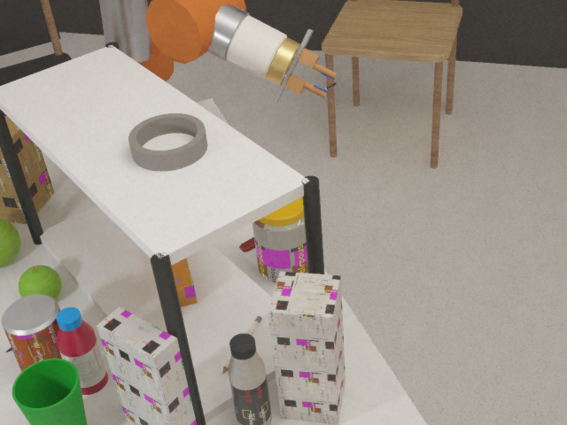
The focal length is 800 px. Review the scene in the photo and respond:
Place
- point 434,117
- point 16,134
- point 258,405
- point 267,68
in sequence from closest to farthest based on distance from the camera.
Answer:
point 258,405 < point 267,68 < point 16,134 < point 434,117

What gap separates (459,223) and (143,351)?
76.82 inches

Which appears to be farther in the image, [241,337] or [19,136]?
[19,136]

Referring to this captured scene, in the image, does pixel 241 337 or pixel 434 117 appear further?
pixel 434 117

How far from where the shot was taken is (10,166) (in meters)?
1.234

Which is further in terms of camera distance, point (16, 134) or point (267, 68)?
point (16, 134)

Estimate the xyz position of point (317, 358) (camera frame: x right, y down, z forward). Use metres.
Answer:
(0.040, 0.169, 0.932)

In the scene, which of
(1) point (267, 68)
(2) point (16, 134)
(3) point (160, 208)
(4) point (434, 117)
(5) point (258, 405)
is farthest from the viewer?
(4) point (434, 117)

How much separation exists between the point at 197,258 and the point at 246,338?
0.337 metres

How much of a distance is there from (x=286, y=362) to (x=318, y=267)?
0.127m

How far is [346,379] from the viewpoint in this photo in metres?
1.059

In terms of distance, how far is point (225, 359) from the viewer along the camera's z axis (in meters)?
1.081

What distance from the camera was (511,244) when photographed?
2.577 meters

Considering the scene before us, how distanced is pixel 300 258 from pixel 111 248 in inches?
12.52

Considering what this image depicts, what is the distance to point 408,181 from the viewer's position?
2888 millimetres

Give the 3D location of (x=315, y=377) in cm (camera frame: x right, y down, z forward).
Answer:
(3.8, 19.6, 95.4)

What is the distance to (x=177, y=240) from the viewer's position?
0.862 metres

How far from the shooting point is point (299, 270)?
119.6 centimetres

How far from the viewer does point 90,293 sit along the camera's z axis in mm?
1205

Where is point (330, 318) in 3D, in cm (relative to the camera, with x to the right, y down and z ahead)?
(5.2, 11.7, 88.6)

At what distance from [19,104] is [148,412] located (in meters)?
0.473

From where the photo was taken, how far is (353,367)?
3.523 ft

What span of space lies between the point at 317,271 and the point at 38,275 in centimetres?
44.3
